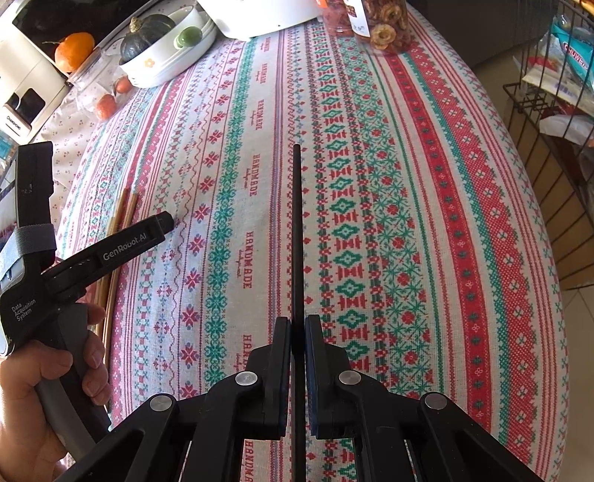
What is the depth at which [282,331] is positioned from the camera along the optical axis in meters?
0.106

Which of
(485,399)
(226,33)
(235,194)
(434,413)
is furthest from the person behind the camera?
(226,33)

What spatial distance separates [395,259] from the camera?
15.5 cm

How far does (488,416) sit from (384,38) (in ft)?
1.015

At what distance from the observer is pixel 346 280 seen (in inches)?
6.36

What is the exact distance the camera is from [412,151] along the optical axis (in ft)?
0.567

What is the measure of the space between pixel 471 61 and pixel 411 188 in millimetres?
628

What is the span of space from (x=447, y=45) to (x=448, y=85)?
0.080m

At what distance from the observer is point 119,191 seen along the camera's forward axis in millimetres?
284

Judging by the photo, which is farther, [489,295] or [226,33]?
[226,33]

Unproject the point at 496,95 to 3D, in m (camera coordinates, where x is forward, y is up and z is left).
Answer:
(0.439, 0.357, -0.460)

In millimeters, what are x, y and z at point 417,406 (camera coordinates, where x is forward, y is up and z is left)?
(68, -47, -36)

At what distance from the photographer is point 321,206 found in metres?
0.184

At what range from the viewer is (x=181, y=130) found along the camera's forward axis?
277 millimetres

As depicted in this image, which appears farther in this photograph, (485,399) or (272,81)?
(272,81)

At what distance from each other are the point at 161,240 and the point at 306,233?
0.102m

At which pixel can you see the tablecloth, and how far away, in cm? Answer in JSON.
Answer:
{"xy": [408, 185], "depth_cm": 16.6}

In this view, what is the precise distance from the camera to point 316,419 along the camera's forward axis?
0.219 feet

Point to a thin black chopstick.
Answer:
(297,222)
